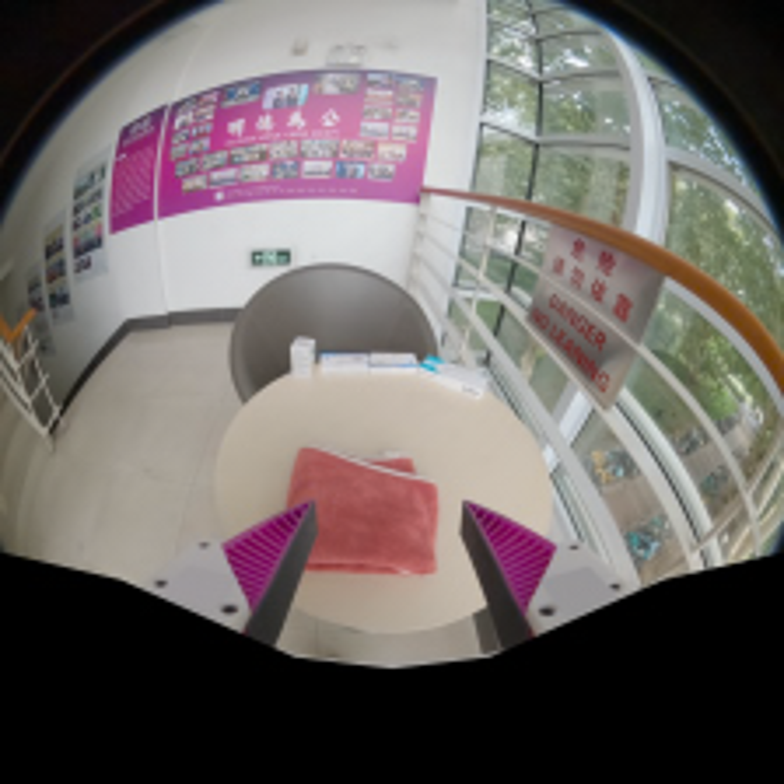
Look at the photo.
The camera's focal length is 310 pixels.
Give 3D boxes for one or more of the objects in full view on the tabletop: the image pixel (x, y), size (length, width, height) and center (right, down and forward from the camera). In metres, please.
1. red towel: [372, 516], [0.203, 0.175, 0.059], [-0.037, 0.165, 0.393] m

